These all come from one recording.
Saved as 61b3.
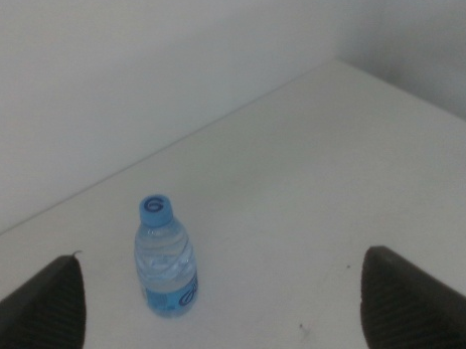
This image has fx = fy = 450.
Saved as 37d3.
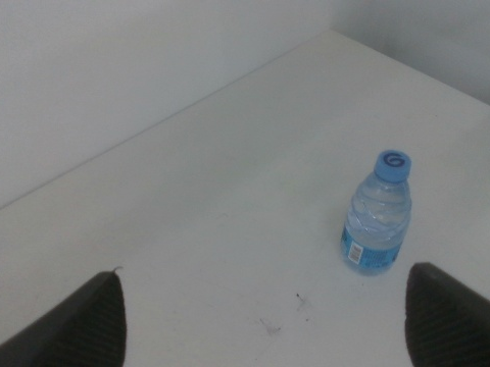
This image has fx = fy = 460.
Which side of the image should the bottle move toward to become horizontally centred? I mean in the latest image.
left
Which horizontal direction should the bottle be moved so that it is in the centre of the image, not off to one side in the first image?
right
